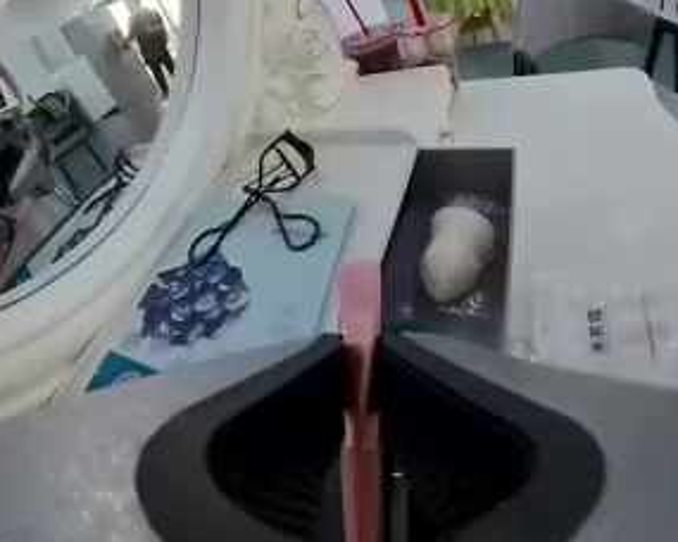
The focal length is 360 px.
point (286, 146) distance from lens ... 8.5 in
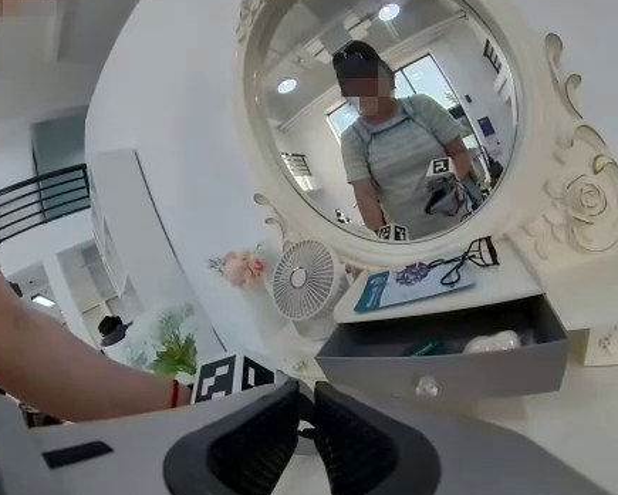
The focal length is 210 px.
point (276, 248) distance from lens ... 21.3 in
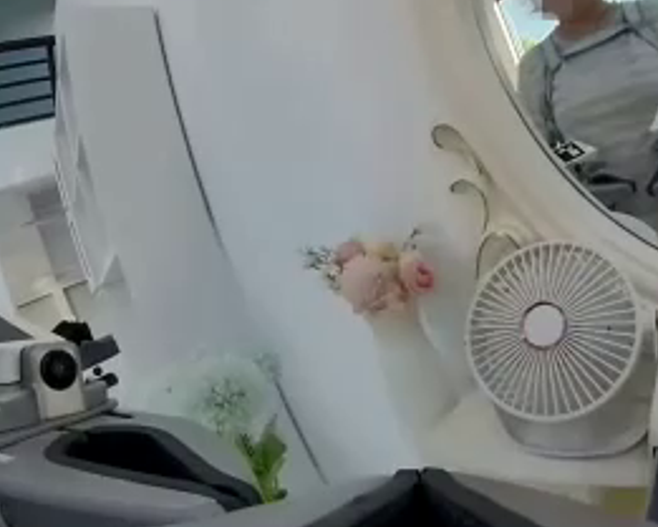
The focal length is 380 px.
point (286, 240) distance from lens ... 30.5 in
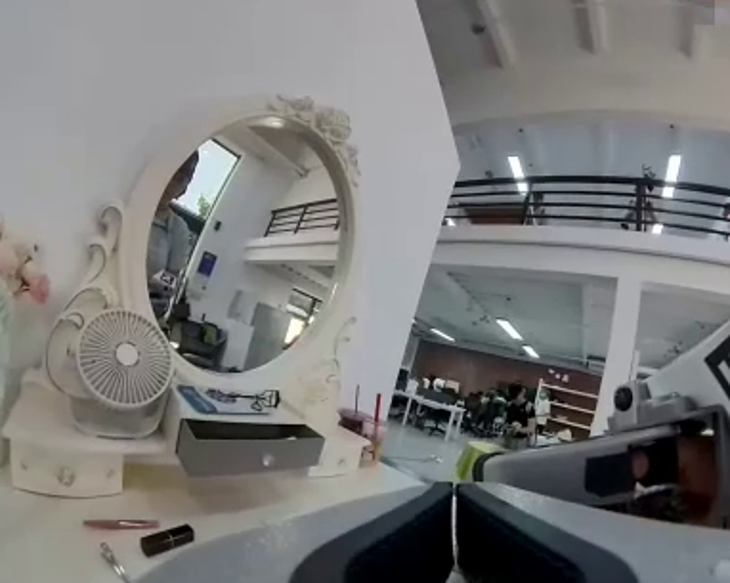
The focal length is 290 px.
point (327, 155) distance from lens ... 29.7 in
